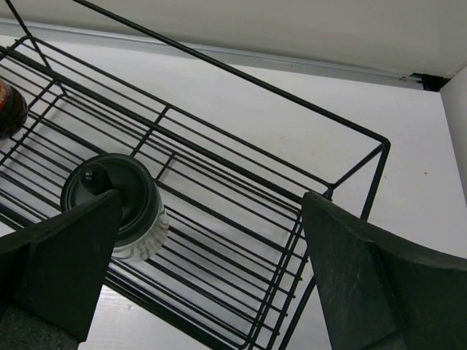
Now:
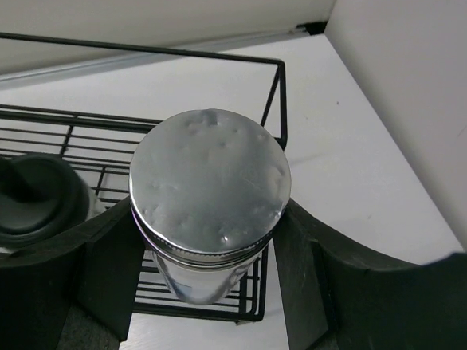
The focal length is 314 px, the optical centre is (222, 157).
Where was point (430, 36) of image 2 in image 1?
out of view
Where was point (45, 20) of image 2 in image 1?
out of view
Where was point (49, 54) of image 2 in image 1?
[162, 29]
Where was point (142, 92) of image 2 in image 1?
[232, 94]
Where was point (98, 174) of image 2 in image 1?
[167, 158]
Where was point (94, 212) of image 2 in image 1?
[156, 224]
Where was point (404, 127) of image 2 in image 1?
out of view
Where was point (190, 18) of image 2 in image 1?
[305, 36]
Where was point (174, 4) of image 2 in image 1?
[294, 18]
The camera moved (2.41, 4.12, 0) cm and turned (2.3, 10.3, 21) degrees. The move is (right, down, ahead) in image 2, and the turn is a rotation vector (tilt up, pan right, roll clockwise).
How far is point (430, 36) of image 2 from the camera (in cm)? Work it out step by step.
In image 1: out of view, so can't triangulate
Estimated depth ≈ 44.0 cm
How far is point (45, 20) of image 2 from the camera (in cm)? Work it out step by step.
In image 1: out of view, so can't triangulate
Estimated depth ≈ 49.4 cm
